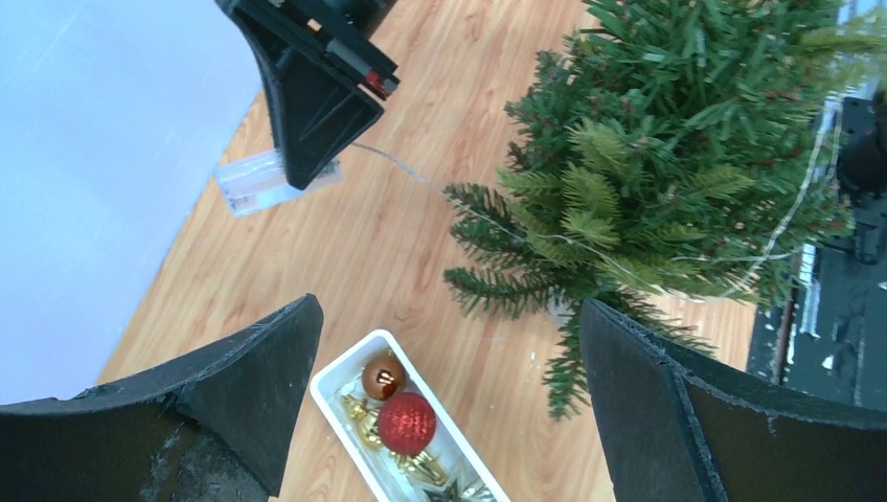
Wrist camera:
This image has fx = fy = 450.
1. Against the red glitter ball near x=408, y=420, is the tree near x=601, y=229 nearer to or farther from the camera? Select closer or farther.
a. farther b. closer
b. closer
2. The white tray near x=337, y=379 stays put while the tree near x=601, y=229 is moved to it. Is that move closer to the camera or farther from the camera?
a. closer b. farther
b. farther
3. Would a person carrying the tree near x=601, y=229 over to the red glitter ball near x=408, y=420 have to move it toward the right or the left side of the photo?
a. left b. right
a. left
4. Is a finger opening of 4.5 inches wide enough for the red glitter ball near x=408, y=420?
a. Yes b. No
a. Yes
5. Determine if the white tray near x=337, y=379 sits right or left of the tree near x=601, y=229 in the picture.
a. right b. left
b. left
